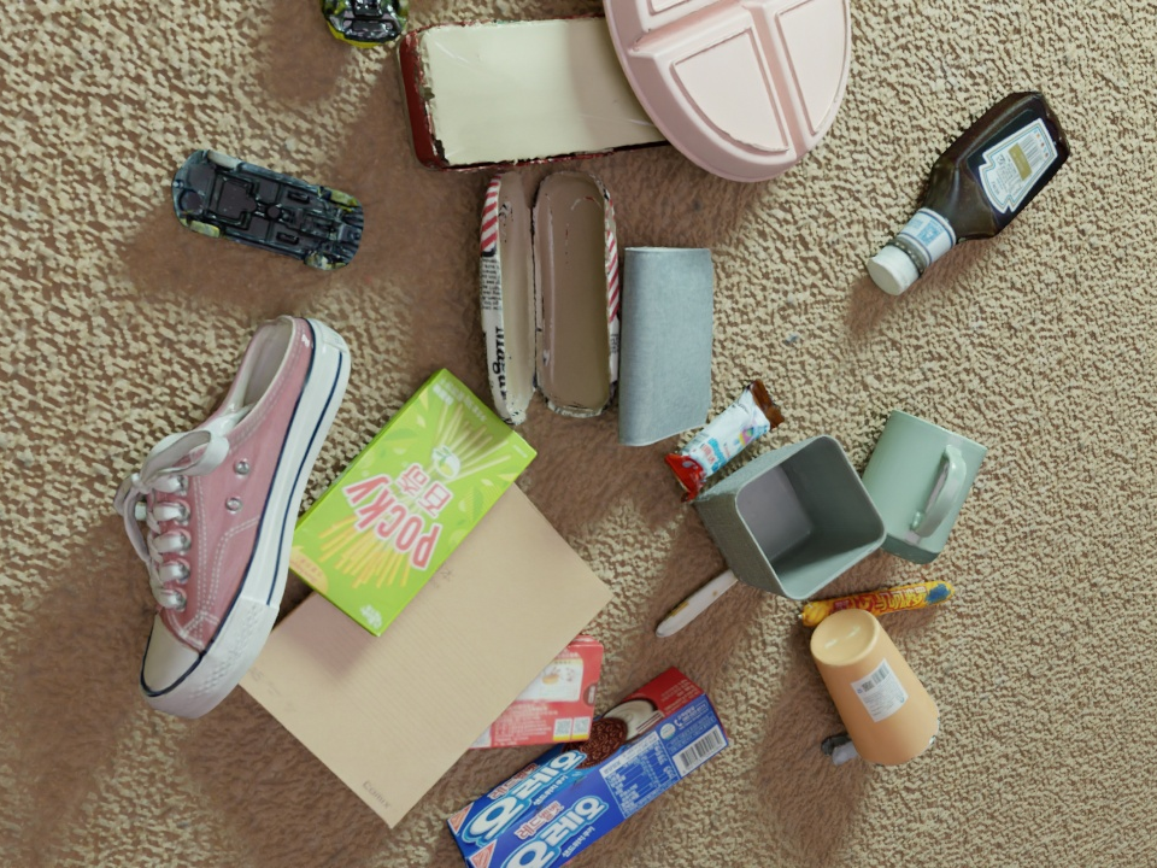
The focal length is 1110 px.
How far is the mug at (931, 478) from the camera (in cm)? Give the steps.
Edge pixels: (942, 427), (885, 551)
Actual size ≈ 10.7 cm
Apparent size = √((942 − 885)² + (551 − 427)²) = 136 px
Distance from the camera = focal length × actual size / apparent size = 1110 × 10.7 / 136 = 87.3 cm
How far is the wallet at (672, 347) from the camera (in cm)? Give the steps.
Edge pixels: (668, 248), (663, 439)
Actual size ≈ 13.2 cm
Apparent size = √((668 − 663)² + (439 − 248)²) = 191 px
Distance from the camera = focal length × actual size / apparent size = 1110 × 13.2 / 191 = 76.7 cm
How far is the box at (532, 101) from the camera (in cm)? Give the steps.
Edge pixels: (415, 152), (660, 133)
Actual size ≈ 15.2 cm
Apparent size = √((660 − 415)² + (152 − 133)²) = 246 px
Distance from the camera = focal length × actual size / apparent size = 1110 × 15.2 / 246 = 68.6 cm
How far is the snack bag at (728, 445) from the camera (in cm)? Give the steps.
Edge pixels: (676, 479), (771, 397)
Actual size ≈ 9.4 cm
Apparent size = √((771 − 676)² + (479 − 397)²) = 125 px
Distance from the camera = focal length × actual size / apparent size = 1110 × 9.4 / 125 = 83.5 cm
